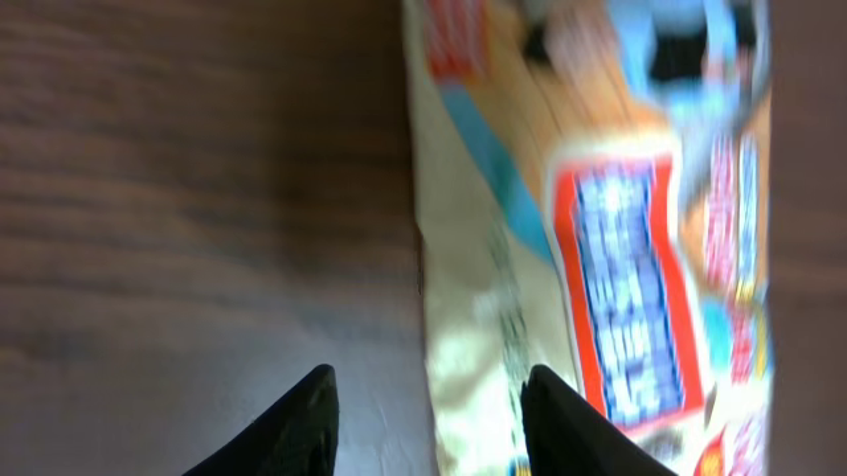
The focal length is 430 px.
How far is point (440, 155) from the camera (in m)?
0.125
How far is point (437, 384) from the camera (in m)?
0.136
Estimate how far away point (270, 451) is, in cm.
6.3
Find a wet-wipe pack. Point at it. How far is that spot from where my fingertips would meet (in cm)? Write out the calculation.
Where the fingertips would meet: pixel (422, 390), depth: about 9.5 cm
Wet-wipe pack: pixel (589, 101), depth: about 11.7 cm
Forward = object depth - fingertip depth = 11.7 - 9.5 = 2.2 cm
Right of the fingertips: about 4.5 cm
Down from the fingertips: about -7.1 cm
Total distance = sqrt(forward^2 + right^2 + down^2) = sqrt(2.2^2 + 4.5^2 + (-7.1)^2) = 8.7 cm
